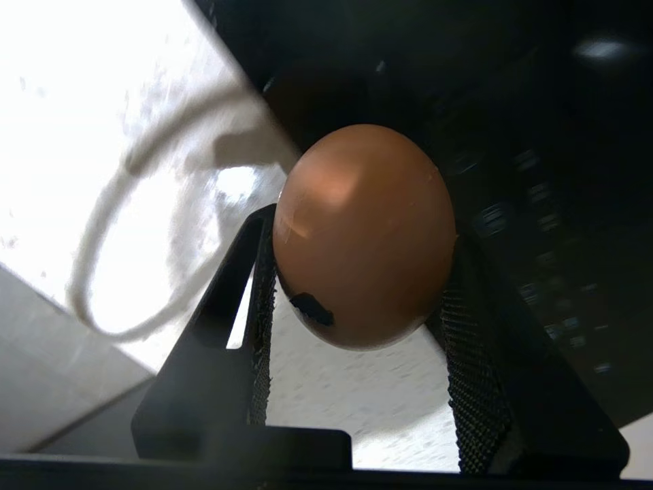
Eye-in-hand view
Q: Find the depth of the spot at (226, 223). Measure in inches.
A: approx. 5.9 inches
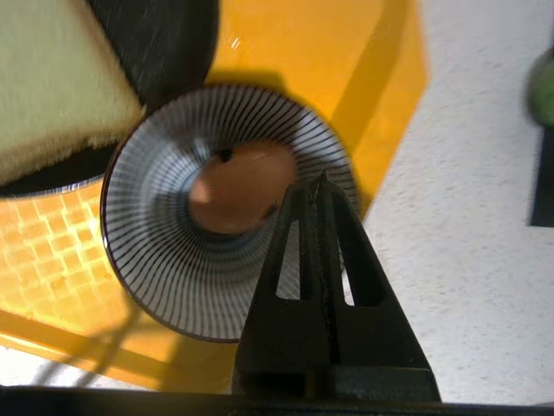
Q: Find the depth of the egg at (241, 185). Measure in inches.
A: approx. 6.9 inches
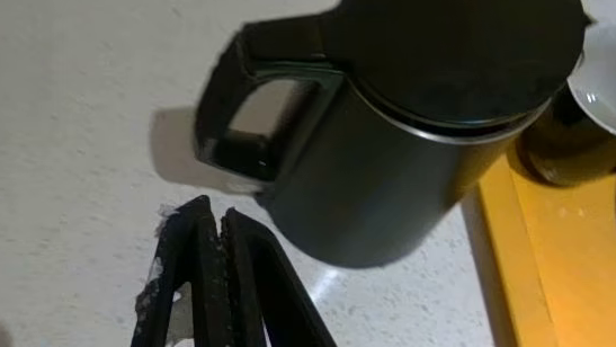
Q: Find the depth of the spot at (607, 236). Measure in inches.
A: approx. 23.8 inches
